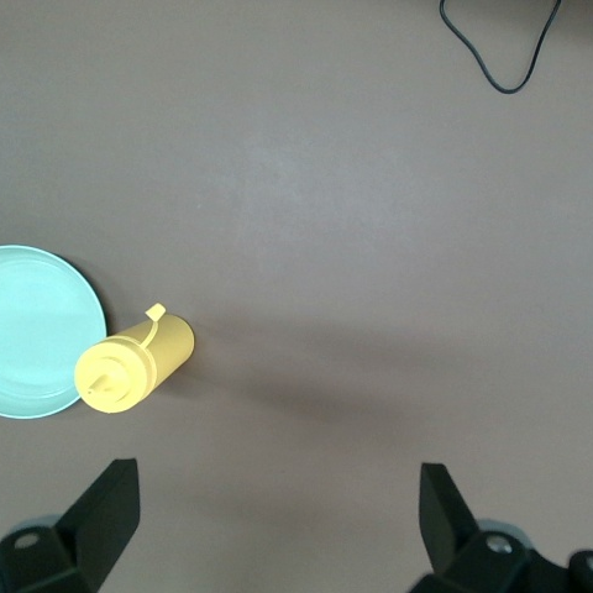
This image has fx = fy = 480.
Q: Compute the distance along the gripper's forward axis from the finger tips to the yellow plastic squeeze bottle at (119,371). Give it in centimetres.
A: approx. 22.7 centimetres
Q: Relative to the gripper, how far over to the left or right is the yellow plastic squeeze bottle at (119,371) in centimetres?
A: left: 14.8 centimetres
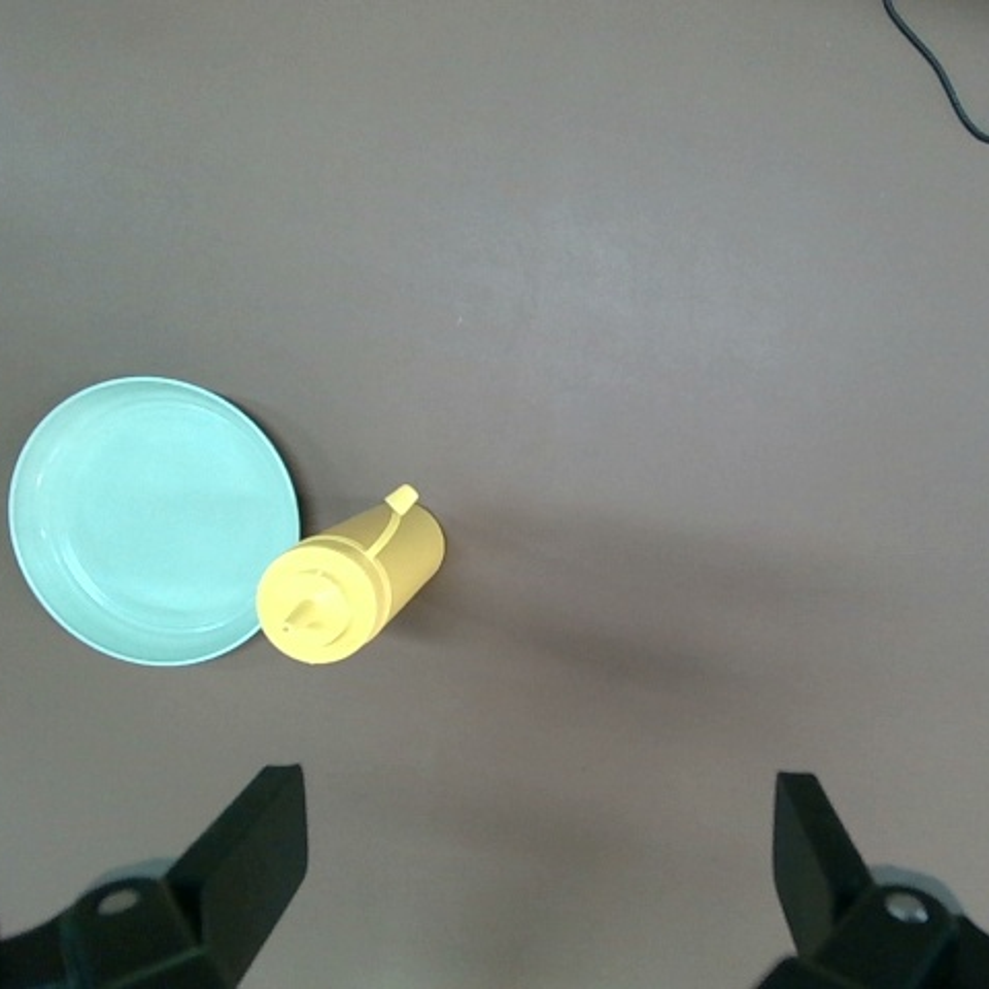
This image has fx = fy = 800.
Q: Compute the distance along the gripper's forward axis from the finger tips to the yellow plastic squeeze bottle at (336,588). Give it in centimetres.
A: approx. 23.0 centimetres
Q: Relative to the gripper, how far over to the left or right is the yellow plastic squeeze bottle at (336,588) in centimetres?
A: left: 11.7 centimetres
